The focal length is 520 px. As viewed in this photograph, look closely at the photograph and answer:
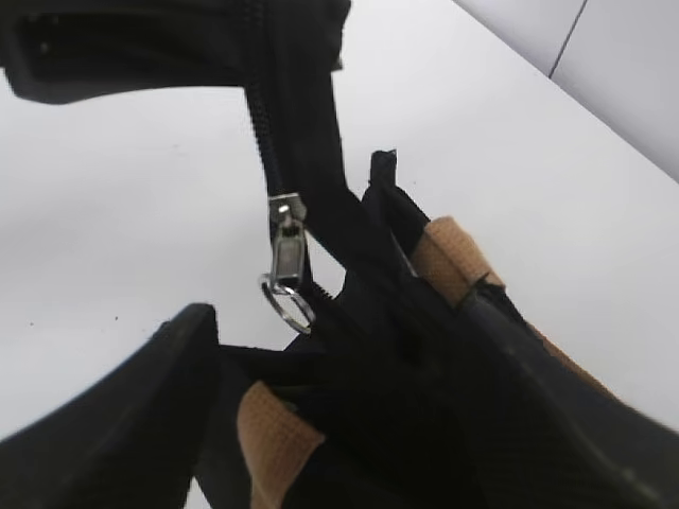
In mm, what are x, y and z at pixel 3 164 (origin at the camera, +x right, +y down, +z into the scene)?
(-279, -58, 433)

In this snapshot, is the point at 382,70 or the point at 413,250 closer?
the point at 413,250

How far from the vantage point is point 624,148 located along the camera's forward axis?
18.63 inches

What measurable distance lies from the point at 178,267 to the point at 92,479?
33.6 centimetres

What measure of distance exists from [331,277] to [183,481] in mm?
294

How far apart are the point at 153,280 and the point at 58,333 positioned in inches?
2.73

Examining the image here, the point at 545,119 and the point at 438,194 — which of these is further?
the point at 545,119

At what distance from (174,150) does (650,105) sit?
431mm

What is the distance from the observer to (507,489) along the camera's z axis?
0.091 metres

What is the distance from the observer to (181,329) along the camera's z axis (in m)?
0.102

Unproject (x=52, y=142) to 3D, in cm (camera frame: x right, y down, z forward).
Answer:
(-24.6, -7.9, 44.6)

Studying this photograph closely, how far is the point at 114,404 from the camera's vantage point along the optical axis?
0.078m

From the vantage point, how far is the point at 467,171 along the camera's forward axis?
1.482 ft

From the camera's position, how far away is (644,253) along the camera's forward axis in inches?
16.08

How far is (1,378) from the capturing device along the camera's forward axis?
0.342 m

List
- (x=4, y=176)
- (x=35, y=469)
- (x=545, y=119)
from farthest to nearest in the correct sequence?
1. (x=545, y=119)
2. (x=4, y=176)
3. (x=35, y=469)

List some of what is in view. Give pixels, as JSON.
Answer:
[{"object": "zipper", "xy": [278, 159]}, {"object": "small ring", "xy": [288, 302]}]

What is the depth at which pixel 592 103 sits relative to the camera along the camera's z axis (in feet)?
1.755
